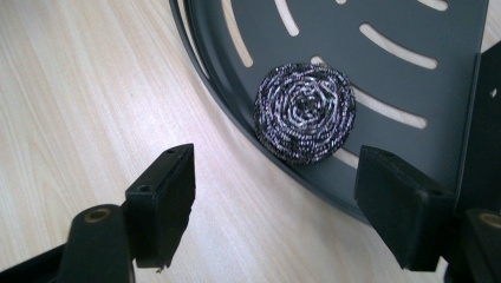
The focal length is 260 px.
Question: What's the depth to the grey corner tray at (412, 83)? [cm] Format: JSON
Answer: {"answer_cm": 16.9}

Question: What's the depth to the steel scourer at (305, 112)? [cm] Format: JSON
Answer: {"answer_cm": 14.0}

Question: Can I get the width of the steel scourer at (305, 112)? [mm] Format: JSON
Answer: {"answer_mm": 56}

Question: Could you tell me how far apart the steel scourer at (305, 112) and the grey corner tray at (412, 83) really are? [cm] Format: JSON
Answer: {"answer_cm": 8.6}

